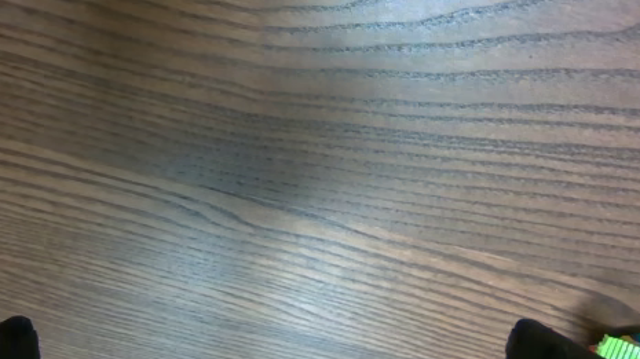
> the move, not forward, that aims the claw at the green snack packet at (617, 350)?
17.8 cm right, then 10.0 cm down
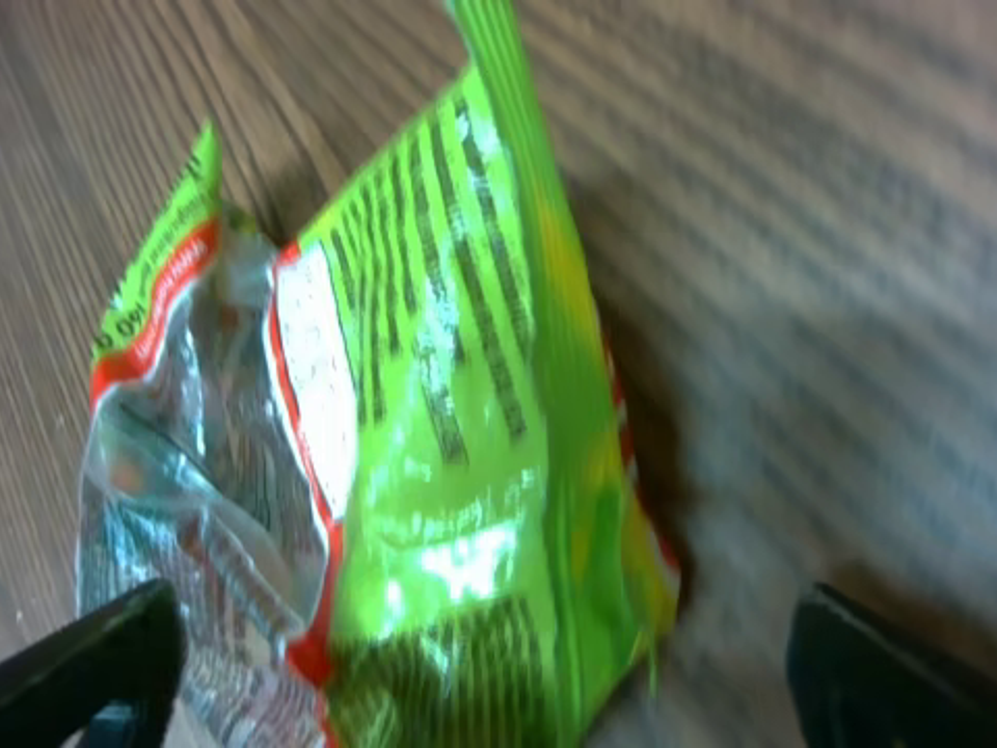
> the move, not forward, that aims the claw at the snack bag at (360, 470)?
2.0 cm left, then 1.1 cm up
